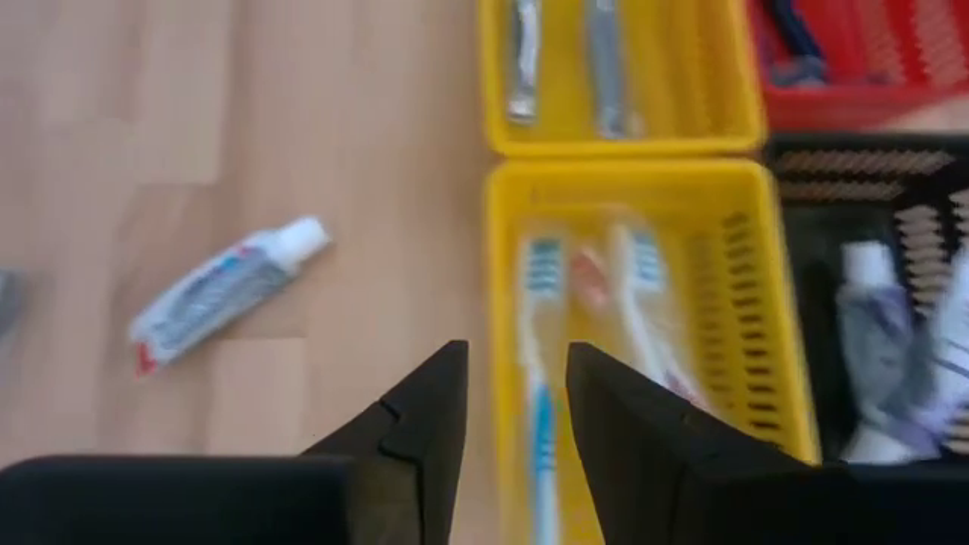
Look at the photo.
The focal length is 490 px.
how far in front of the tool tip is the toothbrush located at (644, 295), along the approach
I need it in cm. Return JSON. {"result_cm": 9.1}
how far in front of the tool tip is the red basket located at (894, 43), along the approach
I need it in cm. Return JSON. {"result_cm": 18.7}
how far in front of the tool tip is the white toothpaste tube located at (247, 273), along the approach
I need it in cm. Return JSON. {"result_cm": 10.6}
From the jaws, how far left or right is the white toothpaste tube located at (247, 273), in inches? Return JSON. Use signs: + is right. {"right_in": -4.5}
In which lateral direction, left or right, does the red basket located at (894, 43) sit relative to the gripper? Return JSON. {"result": "right"}
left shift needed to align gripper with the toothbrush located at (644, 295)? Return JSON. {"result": false}
